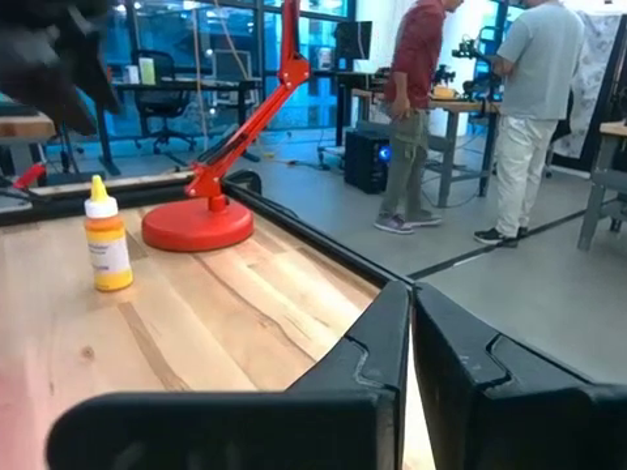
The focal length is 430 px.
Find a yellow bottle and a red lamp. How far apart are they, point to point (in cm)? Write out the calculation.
Yellow bottle: pixel (105, 222), depth ≈ 42.3 cm
Red lamp: pixel (205, 222), depth ≈ 58.1 cm
Offset in the image plane ≈ 3.9 cm
Depth offset = 58.1 - 42.3 = 15.8 cm
Straight-line distance = sqrt(offset in the image plane^2 + depth offset^2) = sqrt(3.9^2 + 15.8^2) = 16.3 cm
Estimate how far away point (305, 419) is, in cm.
3.4
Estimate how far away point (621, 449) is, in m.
0.035
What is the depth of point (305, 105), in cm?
432.3
